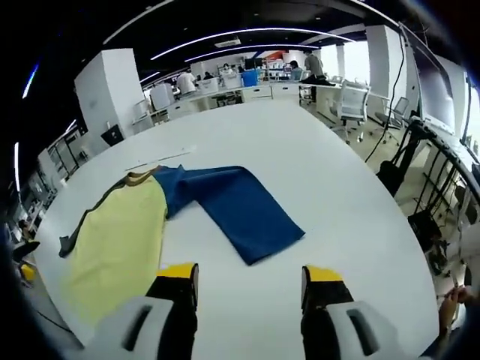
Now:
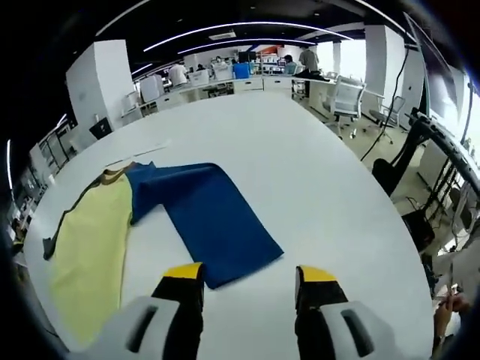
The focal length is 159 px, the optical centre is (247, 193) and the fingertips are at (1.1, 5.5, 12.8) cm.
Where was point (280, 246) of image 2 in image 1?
[302, 230]
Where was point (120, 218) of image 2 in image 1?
[155, 213]
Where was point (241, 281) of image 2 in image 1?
[272, 257]
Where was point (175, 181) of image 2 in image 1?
[207, 181]
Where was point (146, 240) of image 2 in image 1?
[183, 231]
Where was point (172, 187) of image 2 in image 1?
[205, 186]
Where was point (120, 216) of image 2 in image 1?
[155, 211]
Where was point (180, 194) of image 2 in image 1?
[213, 192]
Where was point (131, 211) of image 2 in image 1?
[166, 207]
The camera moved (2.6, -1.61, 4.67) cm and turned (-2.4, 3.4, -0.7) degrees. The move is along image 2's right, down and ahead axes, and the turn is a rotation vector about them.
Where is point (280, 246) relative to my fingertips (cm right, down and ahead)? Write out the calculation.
Same point in image 1: (302, 230)
Lens distortion: small
Without the rotation = (302, 230) rotated by (2.4, -3.4, 0.7) degrees = (291, 223)
Disparity in y = 223 - 246 = -23 px
Pixels from centre = 223 - 193 = 30 px
Depth = (focal length * move down - pixels from centre * move ahead) / disparity = (159 * (-1.61) - 30 * 4.67) / (-23) = (-255.99 - 140.1) / (-23) = -396.09 / (-23) = 17.2 cm
Right of the camera ≈ 3.8 cm
Down from the camera ≈ 6.2 cm
From the fingertips = (right, down, depth) - fingertips = (3.8, 6.2, 17.2) - (1.1, 5.5, 12.8) = (2.7, 0.7, 4.4) cm
Would the fingertips close on that exact spot? no
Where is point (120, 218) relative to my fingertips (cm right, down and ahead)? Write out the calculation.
Same point in image 1: (155, 213)
Lens distortion: too large to triangulate
Depth ≈ 20.7 cm
Right of the camera ≈ -22.1 cm
Down from the camera ≈ 4.4 cm
From the fingertips = (right, down, depth) - fingertips = (-22.1, 4.4, 20.7) - (1.1, 5.5, 12.8) = (-23.2, -1.1, 7.9) cm
Would the fingertips close on that exact spot? no
